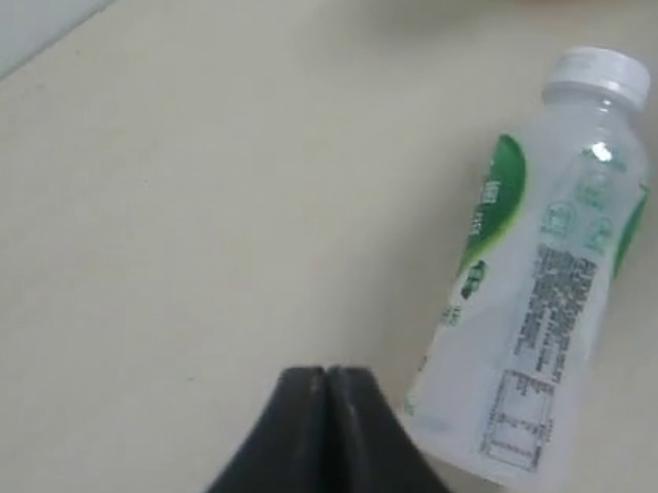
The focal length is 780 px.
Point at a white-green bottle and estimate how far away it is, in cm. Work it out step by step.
Pixel: (543, 292)
Opposite edges: (469, 472), (618, 52)
Size in the image = sqrt((618 - 469)**2 + (472 - 52)**2) = 446 px
Actual size ~ 17.4 cm
Distance = focal length * actual size / size in the image = 780 * 17.4 / 446 = 30.4 cm
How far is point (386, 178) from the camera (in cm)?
38.4
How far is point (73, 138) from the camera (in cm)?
45.1
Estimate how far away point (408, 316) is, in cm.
36.2
